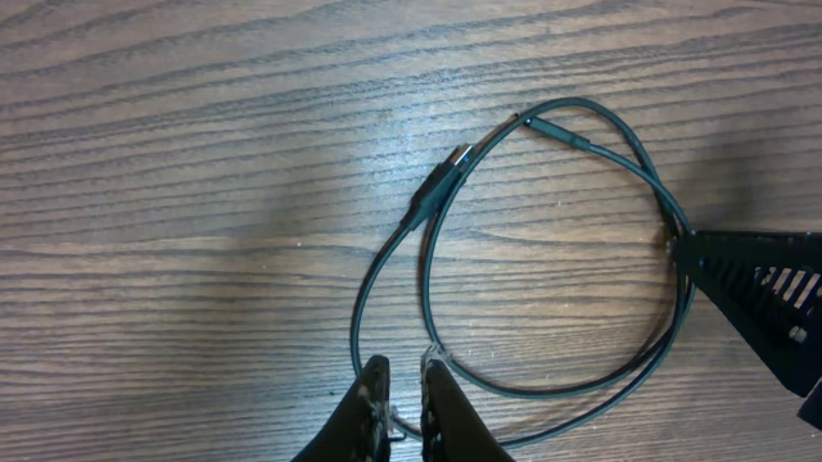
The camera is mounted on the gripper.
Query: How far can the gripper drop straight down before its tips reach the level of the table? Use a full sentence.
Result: The tool tip's height over the table is 11.6 centimetres.
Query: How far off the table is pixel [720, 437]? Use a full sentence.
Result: Relative to the table, the height of pixel [720, 437] is 0.0 centimetres.
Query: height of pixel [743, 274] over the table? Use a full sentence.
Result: Relative to the table, the height of pixel [743, 274] is 3.4 centimetres.
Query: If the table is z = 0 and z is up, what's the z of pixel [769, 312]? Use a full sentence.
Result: Pixel [769, 312] is 4.6 centimetres above the table.
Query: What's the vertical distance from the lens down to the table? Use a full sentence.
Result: The lens's height over the table is 20.7 centimetres.
